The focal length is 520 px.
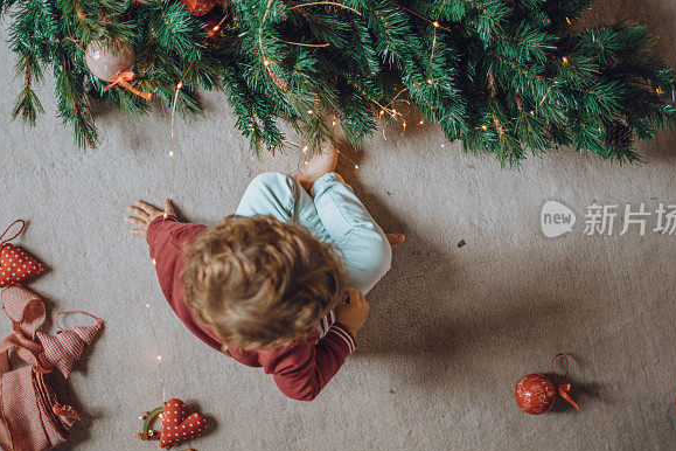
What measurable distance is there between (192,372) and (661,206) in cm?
121

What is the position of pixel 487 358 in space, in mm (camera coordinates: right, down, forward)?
(363, 322, 1269)

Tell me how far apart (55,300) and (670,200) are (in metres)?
1.51

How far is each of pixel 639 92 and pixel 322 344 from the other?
82 centimetres

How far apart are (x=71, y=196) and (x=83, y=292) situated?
0.23m

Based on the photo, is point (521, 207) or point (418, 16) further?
point (521, 207)

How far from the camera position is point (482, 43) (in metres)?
0.99

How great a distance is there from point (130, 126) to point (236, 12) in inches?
19.7

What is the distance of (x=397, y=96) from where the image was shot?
1.13 metres

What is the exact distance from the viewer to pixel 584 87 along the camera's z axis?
3.25 feet

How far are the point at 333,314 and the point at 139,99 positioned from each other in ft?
2.08

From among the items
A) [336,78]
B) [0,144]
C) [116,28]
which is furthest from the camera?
[0,144]

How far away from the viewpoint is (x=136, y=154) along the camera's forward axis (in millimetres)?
1241

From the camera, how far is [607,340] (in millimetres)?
1267

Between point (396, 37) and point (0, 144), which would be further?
point (0, 144)

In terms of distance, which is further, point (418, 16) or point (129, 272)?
point (129, 272)

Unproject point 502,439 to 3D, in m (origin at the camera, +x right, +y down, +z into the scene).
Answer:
(0.40, 0.52, 1.27)

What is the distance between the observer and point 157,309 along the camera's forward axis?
1.26 metres

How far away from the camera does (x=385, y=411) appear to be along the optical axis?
4.15 feet

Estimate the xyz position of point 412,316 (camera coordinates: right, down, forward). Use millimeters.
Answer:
(181, 220, 1266)

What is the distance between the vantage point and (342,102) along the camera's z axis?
1061 millimetres

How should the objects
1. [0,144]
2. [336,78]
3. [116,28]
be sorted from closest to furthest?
[116,28] → [336,78] → [0,144]

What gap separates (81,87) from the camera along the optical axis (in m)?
1.05
